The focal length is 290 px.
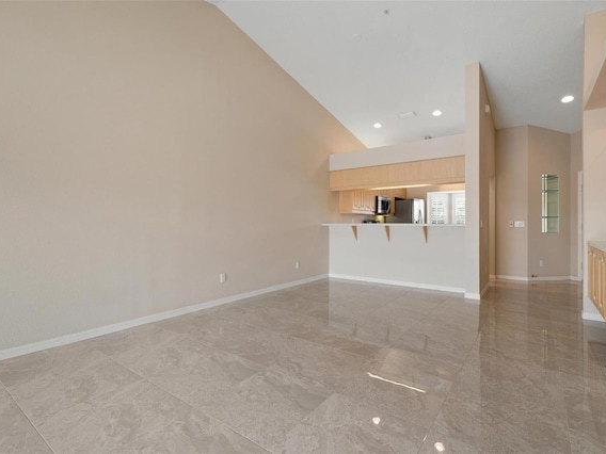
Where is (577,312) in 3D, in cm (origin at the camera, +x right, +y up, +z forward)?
(355, -111, 361)

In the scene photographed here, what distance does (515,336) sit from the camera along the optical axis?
2872 millimetres

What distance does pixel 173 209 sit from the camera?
388 cm

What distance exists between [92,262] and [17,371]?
1.08 m

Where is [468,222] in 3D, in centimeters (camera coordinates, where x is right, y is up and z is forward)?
(253, 7, 434)

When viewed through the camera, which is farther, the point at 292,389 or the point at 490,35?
the point at 490,35

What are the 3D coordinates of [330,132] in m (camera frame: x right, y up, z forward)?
(0.61, 2.08, 6.44)

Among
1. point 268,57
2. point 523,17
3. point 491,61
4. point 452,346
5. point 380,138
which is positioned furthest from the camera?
point 380,138

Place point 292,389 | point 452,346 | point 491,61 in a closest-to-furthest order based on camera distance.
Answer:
point 292,389, point 452,346, point 491,61

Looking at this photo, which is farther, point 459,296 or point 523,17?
point 459,296

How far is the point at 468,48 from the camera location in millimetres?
4026

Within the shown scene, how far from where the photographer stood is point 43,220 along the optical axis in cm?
294

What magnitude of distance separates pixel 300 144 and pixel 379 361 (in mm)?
4342

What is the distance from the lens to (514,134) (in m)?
5.99

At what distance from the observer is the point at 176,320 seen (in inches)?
146

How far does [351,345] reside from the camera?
2.77 metres

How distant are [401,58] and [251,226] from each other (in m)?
3.55

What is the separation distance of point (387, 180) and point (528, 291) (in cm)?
306

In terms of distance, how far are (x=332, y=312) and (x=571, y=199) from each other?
19.1 ft

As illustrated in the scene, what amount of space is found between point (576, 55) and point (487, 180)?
1.98m

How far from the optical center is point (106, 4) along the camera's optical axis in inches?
129

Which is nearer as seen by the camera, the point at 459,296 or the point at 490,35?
the point at 490,35

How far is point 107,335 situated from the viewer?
3277 millimetres
